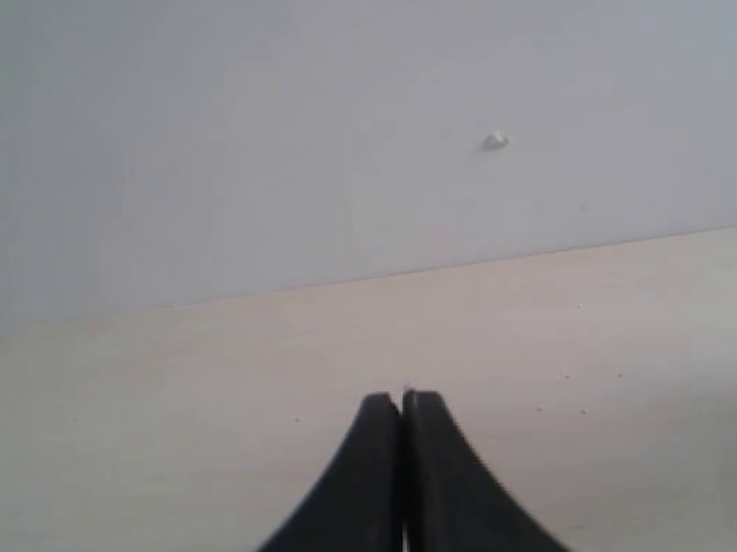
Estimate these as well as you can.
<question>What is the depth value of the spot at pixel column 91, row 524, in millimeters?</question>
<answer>453</answer>
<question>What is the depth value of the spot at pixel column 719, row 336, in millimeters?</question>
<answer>536</answer>
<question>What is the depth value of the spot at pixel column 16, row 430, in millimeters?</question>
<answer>564</answer>
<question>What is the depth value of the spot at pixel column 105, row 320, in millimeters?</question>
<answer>723</answer>
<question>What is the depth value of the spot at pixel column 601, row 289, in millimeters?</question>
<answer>628</answer>
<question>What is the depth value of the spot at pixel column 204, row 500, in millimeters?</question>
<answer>456</answer>
